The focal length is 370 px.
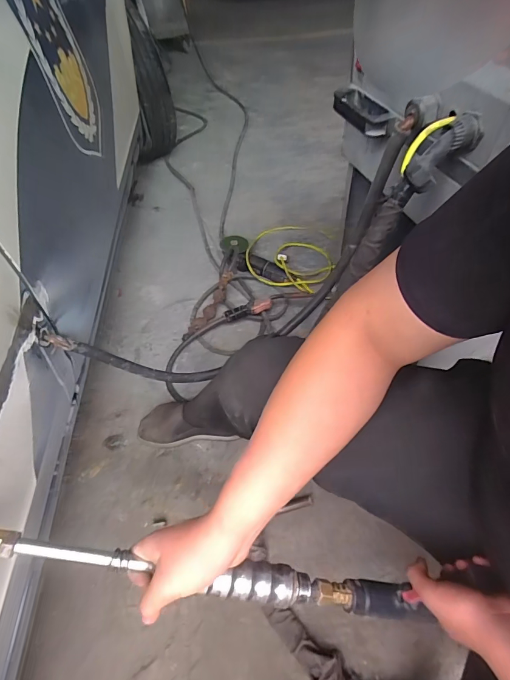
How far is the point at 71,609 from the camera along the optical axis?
713 mm

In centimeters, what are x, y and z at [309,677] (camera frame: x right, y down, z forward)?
(9.6, 59.9, 64.8)

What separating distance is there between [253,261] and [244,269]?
0.163 ft

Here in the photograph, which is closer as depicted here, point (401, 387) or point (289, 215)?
point (401, 387)

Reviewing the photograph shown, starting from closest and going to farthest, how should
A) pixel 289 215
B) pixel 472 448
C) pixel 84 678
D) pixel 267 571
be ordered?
pixel 472 448 → pixel 267 571 → pixel 84 678 → pixel 289 215

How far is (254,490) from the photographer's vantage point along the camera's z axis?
36.5 centimetres

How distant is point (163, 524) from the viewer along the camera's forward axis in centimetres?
78.7

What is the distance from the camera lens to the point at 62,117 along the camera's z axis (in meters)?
0.713

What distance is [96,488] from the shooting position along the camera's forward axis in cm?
87.7

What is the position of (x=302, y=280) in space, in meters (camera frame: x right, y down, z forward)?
(0.159, -0.198, 1.220)

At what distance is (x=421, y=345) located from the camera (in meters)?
0.334

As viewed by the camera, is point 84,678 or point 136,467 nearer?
point 84,678

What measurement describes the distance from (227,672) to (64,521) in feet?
1.510

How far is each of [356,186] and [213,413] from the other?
589mm

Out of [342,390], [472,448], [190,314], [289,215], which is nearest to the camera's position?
[342,390]

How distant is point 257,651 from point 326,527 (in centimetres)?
25.0

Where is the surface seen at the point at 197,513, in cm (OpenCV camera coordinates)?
(-13.1, 39.3, 82.8)

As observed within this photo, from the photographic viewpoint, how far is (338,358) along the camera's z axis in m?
0.355

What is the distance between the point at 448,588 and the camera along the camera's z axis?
389mm

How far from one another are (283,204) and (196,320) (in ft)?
2.400

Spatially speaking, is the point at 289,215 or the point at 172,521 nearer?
the point at 172,521

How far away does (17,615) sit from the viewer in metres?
0.516

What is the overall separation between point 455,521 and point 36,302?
650 mm
